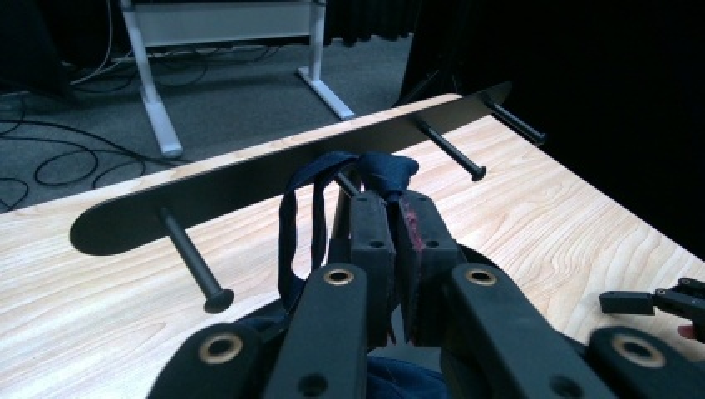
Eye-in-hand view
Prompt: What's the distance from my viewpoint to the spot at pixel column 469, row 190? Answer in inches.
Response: About 17.5in

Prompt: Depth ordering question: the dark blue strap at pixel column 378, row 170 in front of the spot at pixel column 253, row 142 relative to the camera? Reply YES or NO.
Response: YES

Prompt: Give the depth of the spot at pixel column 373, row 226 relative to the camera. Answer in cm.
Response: About 8.9cm

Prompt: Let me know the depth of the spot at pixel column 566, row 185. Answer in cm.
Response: About 48.1cm

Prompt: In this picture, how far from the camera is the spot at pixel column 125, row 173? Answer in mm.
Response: About 1254mm

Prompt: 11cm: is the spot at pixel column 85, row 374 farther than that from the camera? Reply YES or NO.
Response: YES

